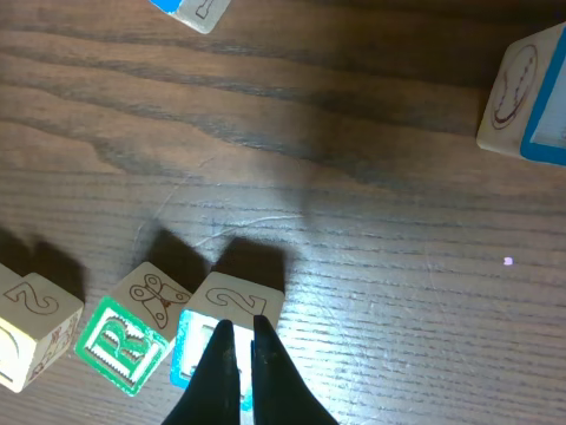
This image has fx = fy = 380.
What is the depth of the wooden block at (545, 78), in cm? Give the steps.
Real span ~ 3.0 cm
Endpoints: (545, 31), (545, 162)
Span in the image = 162 - 31 = 131 px
Distance = focal length * real span / span in the image = 380 * 3.0 / 131 = 8.7 cm
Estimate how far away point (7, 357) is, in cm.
14.6
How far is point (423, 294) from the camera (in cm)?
12.9
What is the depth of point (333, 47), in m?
0.118
